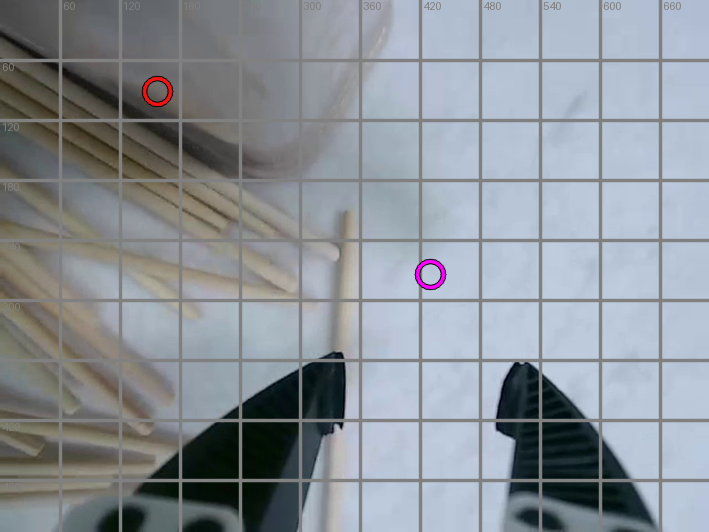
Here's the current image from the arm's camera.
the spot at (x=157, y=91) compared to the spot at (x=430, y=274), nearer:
The spot at (x=157, y=91)
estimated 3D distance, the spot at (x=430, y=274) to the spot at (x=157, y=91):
0.088 m
